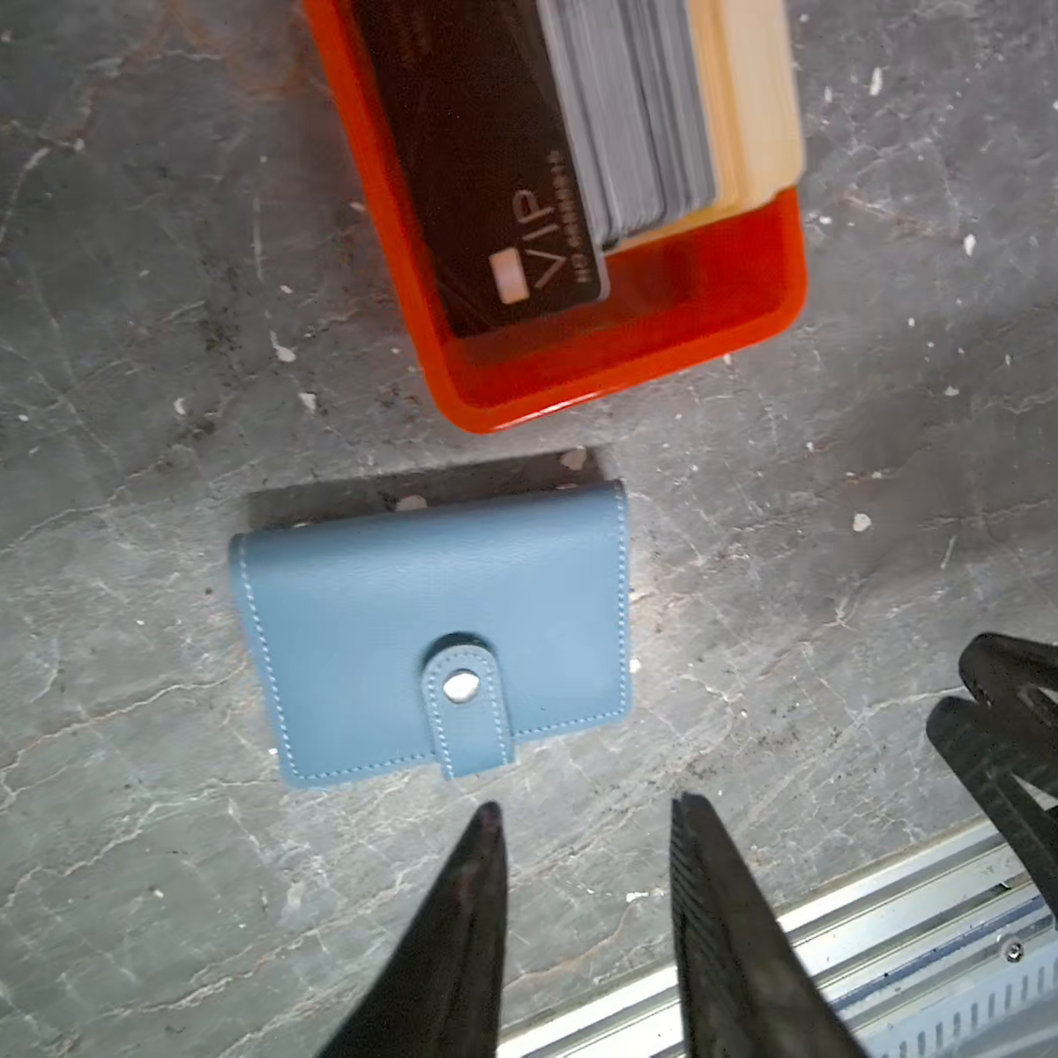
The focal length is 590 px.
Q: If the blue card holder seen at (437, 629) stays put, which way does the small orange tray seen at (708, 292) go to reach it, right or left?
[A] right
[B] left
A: B
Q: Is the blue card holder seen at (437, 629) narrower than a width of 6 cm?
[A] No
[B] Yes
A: A
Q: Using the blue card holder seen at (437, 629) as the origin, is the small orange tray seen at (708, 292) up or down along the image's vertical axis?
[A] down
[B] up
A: B
